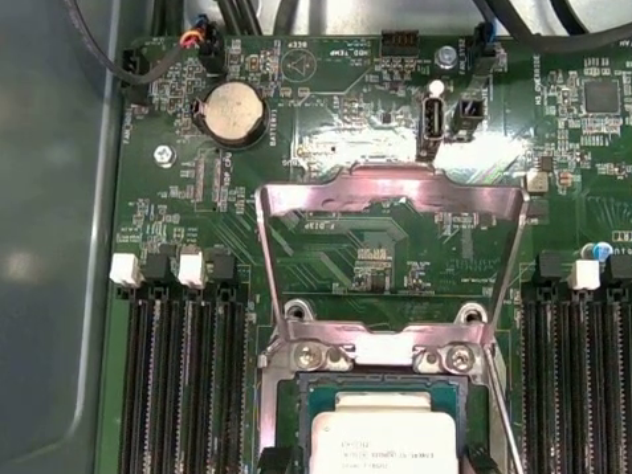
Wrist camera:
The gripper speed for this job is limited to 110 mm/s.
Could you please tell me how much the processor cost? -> Can't tell from the photo.
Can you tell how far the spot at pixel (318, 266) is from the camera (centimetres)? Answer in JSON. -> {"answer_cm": 17.1}
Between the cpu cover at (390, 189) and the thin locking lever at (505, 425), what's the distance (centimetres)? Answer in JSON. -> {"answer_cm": 8.7}
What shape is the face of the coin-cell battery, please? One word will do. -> Round
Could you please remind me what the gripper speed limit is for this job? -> The gripper speed limit is 110 mm/s.
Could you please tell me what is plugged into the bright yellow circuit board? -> The circuit board is actually green, not yellow.
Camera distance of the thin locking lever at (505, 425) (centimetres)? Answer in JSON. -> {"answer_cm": 15.3}
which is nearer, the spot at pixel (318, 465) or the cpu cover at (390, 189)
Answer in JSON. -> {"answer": "cpu cover at (390, 189)"}
